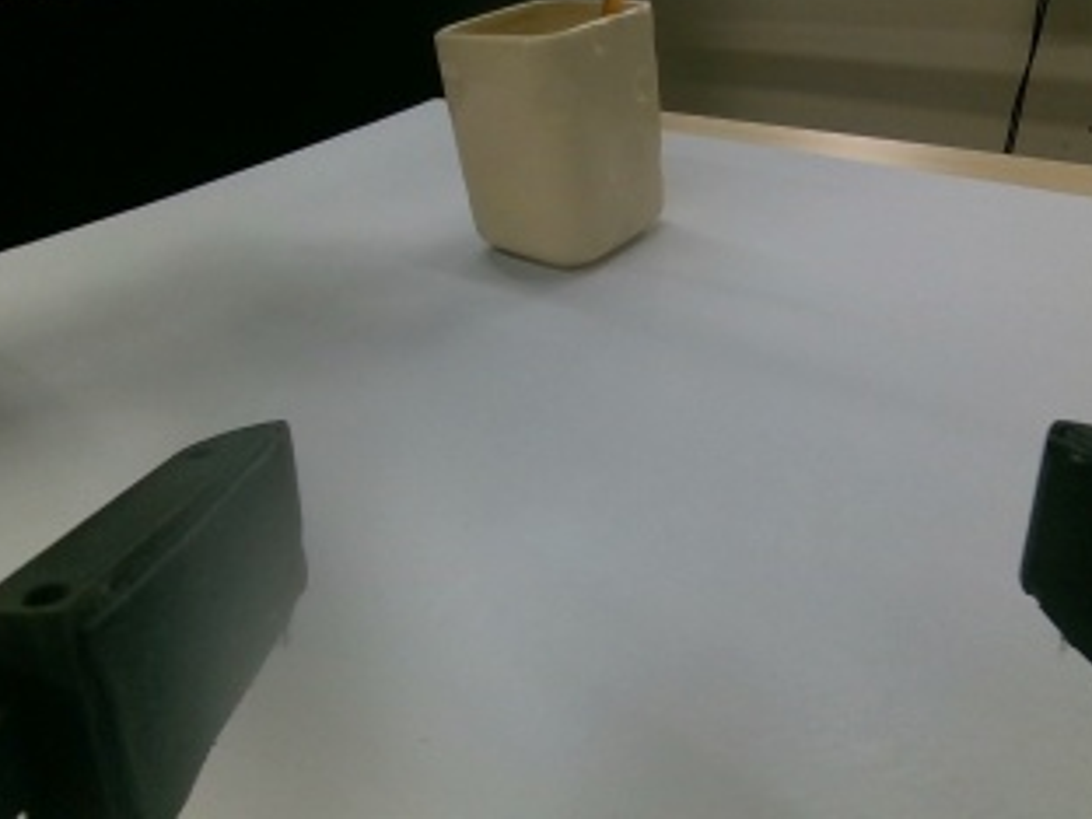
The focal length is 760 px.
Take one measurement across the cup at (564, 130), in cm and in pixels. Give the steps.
Actual size: about 10.1 cm
Edges: (456, 153), (659, 110)
Size in the image = sqrt((659 - 456)^2 + (153 - 110)^2) = 208 px
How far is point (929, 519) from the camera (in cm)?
22.0
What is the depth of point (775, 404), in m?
0.274
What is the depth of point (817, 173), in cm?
44.6
